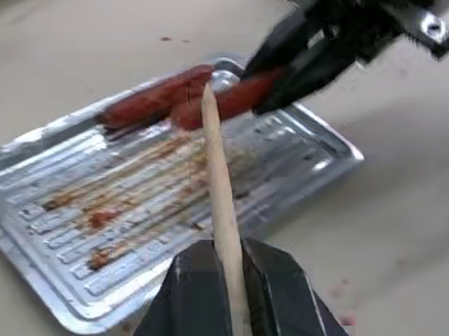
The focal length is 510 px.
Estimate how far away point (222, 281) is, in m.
0.079
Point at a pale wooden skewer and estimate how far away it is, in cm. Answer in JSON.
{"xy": [223, 217], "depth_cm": 10.7}
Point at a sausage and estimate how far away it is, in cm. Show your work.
Location: (149, 104)
Edges: (152, 85), (166, 114)
Span in the image = sqrt((166 - 152)**2 + (114 - 85)**2) = 32 px
Real span ~ 2.1 cm
Depth = focal length * real span / span in the image = 510 * 2.1 / 32 = 33.5 cm
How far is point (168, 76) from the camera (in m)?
0.378
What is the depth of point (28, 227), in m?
0.271
